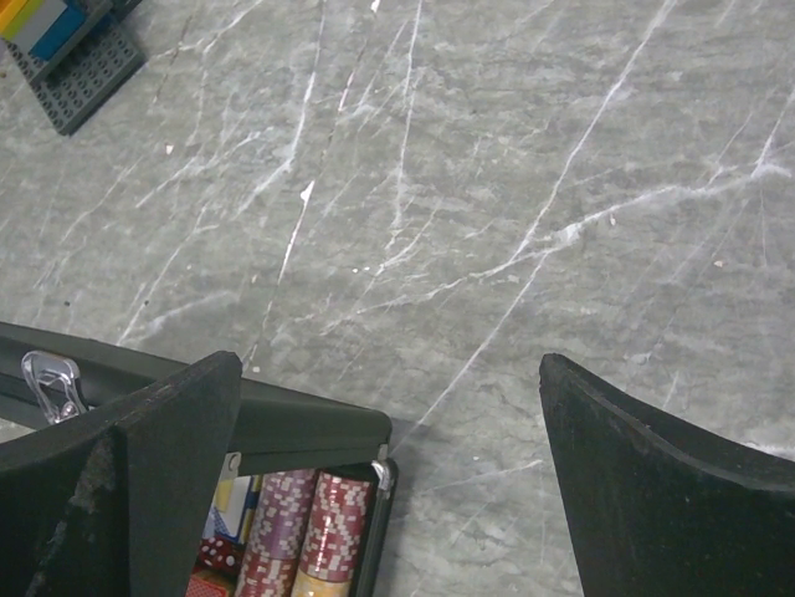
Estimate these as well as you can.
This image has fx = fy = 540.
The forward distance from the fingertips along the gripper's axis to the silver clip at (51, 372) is 2.3cm.
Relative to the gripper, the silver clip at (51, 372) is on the left.
